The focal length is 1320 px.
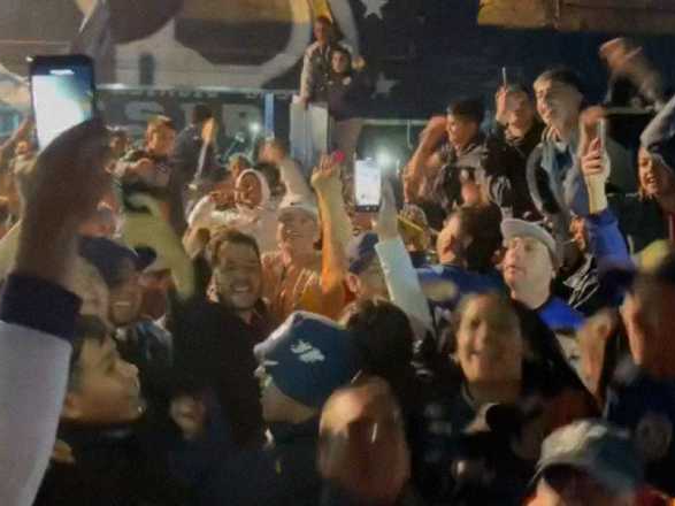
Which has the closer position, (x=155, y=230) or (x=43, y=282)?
(x=43, y=282)

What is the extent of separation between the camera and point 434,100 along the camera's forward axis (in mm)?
6979

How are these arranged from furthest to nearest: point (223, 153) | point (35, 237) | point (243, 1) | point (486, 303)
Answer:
point (243, 1) → point (223, 153) → point (486, 303) → point (35, 237)

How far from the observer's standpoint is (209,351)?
3.13m

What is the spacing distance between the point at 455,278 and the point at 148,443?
3.17 feet

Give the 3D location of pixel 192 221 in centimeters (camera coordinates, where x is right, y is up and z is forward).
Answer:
(-50, 11, 451)

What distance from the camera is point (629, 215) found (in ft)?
13.3

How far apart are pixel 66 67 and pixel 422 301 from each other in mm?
1057

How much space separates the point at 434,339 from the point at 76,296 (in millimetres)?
2005

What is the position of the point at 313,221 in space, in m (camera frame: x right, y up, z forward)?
(-0.07, 0.10, 4.02)

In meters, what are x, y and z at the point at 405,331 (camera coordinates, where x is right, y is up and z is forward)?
(0.15, -0.18, 2.96)

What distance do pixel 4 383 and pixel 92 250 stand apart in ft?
6.08

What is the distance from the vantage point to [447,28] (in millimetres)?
6878

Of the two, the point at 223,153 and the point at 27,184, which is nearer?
the point at 27,184

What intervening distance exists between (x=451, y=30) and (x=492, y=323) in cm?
420

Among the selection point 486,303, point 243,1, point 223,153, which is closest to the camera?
point 486,303

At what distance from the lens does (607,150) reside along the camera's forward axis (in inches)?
160

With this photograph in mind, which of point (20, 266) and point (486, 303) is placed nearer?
point (20, 266)

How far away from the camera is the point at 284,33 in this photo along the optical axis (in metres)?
7.02

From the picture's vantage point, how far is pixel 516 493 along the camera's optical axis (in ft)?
8.94

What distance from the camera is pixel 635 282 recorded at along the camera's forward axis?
2890 mm

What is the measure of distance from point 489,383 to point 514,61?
11.2 feet

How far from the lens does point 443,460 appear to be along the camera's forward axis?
2.76m
